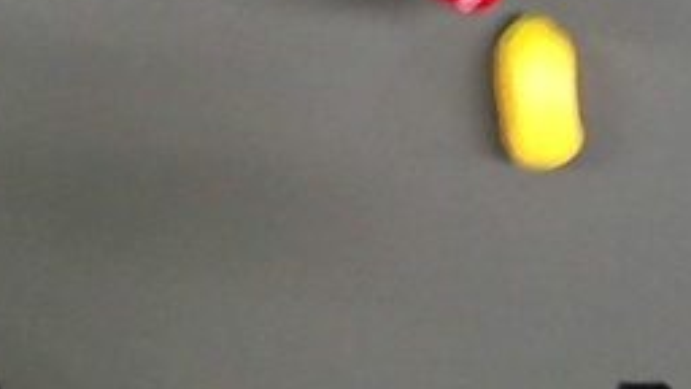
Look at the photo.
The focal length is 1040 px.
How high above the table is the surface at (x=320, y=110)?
About 0 millimeters
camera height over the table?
About 580 millimeters
